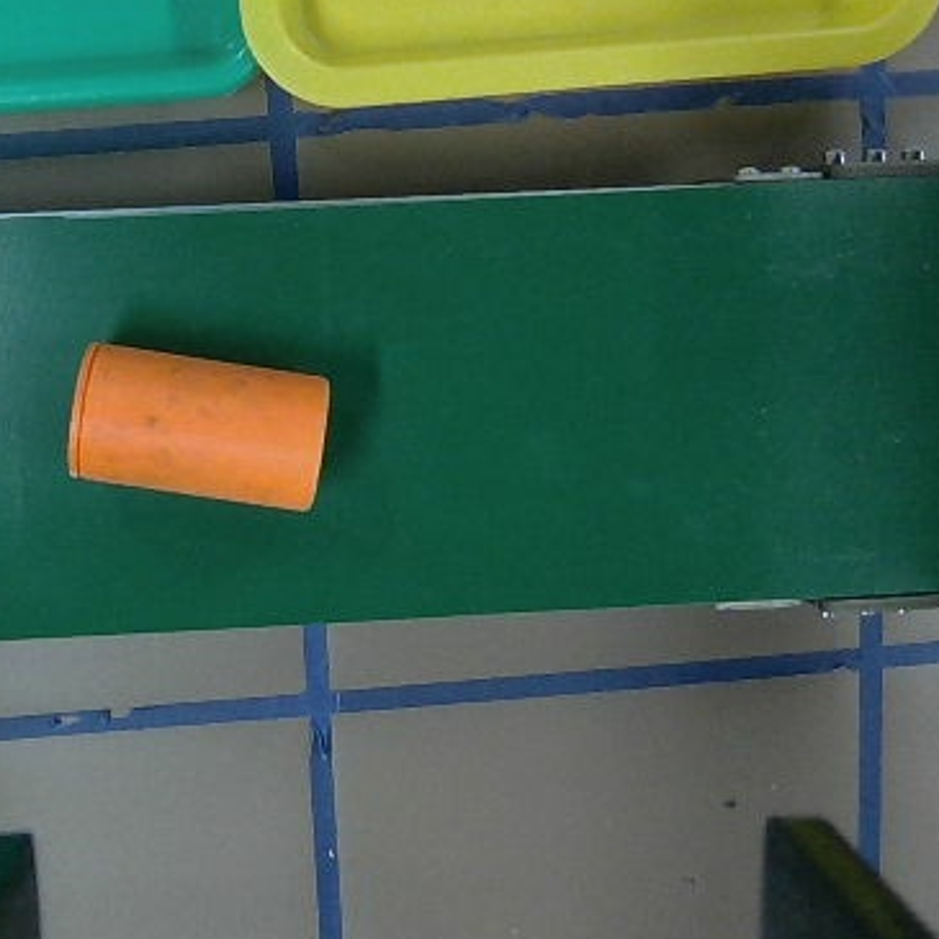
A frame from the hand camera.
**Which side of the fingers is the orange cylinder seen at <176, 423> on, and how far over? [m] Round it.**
0.05 left

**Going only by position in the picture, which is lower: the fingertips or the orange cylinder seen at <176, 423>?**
the fingertips

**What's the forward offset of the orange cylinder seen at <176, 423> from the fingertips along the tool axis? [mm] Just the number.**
231

